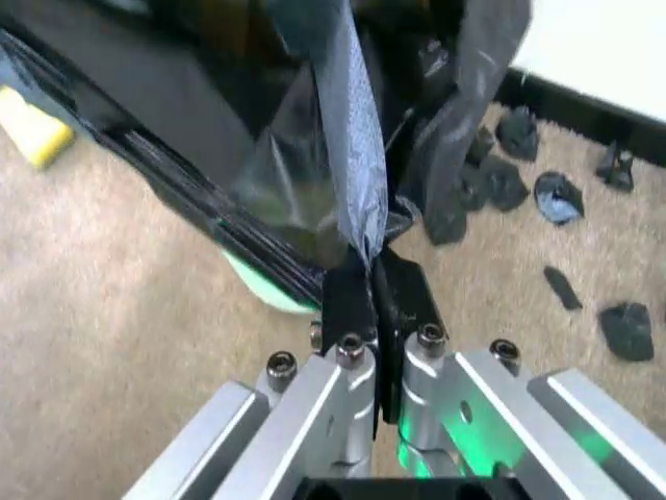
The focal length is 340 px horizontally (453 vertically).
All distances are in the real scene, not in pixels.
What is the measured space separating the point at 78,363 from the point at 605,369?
646 mm

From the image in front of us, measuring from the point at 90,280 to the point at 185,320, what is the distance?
14.0cm

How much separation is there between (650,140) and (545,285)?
9.46 inches

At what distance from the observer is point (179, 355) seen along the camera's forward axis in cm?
41.4

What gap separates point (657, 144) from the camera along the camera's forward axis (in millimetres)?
483

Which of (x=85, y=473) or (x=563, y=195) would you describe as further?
(x=563, y=195)

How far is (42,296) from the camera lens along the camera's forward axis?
436 mm

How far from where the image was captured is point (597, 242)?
0.463 meters

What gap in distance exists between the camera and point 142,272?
44.9 centimetres

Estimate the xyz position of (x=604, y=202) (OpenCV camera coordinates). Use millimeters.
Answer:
(397, -53, 482)

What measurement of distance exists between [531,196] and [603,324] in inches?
6.01

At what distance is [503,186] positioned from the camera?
0.483m

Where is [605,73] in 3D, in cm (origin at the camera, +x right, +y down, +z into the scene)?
(37.1, -17.9, 44.8)

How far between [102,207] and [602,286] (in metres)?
0.692

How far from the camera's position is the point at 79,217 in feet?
1.551

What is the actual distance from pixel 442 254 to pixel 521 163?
175 millimetres

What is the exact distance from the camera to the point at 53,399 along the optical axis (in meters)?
0.397

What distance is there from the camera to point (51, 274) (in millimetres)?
445

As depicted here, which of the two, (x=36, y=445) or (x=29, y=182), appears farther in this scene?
(x=29, y=182)

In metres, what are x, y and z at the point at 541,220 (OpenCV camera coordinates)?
(0.298, -0.033, 0.470)
